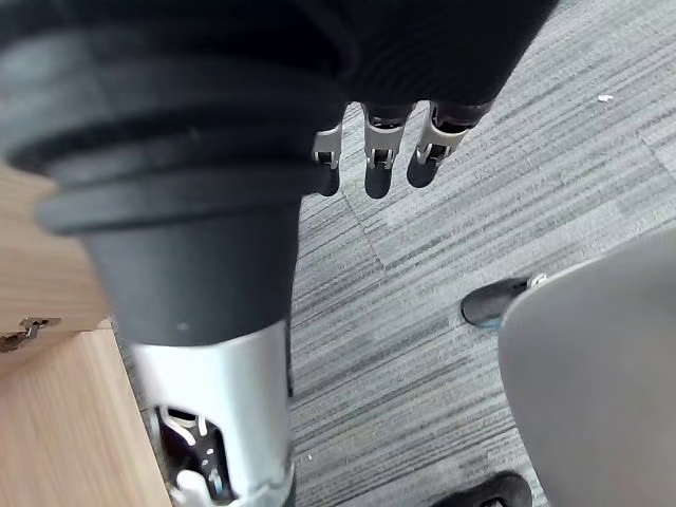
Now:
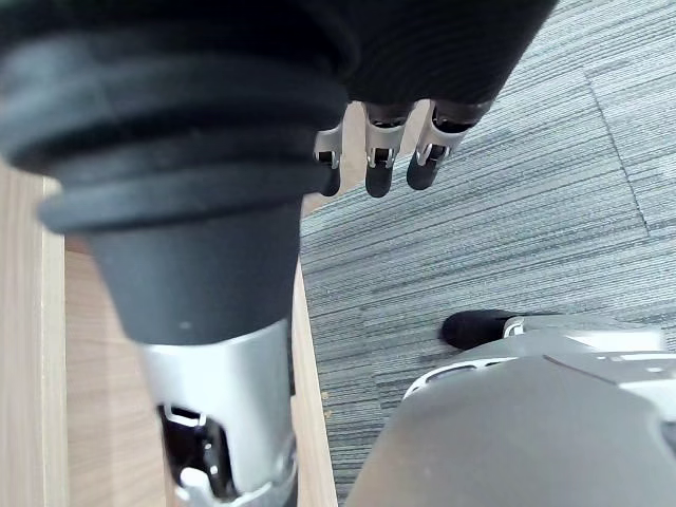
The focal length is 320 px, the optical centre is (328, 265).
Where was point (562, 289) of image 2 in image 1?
[338, 334]
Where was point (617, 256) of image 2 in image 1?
[370, 296]
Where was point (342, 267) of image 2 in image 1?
hidden
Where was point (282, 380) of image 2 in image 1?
on the gripper
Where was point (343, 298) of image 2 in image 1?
hidden
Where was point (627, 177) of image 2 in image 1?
[366, 229]
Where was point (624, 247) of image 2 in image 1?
[374, 288]
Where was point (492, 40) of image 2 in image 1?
on the gripper
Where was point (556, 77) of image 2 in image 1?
hidden
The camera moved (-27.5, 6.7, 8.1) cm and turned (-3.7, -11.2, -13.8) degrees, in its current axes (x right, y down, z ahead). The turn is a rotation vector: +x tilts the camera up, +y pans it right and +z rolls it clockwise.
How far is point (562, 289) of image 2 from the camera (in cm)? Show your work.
In image 1: (338, 334)
Lens distortion: small
Without the rotation = (338, 334) rotated by (3.7, 11.2, 13.8) degrees = (386, 322)
Shift in x = 386 - 562 = -176 px
Pixels from centre = 386 - 328 = 58 px
Depth = (focal length · move right - pixels from centre · move ahead) / shift = (320 · (-27.5) - 58 · 8.1) / (-176) = (-8800 - 469.8) / (-176) = -9269.8 / (-176) = 52.7 cm
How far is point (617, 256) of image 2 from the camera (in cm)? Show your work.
In image 1: (370, 296)
Lens distortion: small
Without the rotation = (370, 296) rotated by (3.7, 11.2, 13.8) degrees = (429, 293)
Shift in x = 429 - 617 = -188 px
Pixels from centre = 429 - 328 = 101 px
Depth = (focal length · move right - pixels from centre · move ahead) / shift = (320 · (-27.5) - 101 · 8.1) / (-188) = (-8800 - 818.1) / (-188) = -9618.1 / (-188) = 51.2 cm
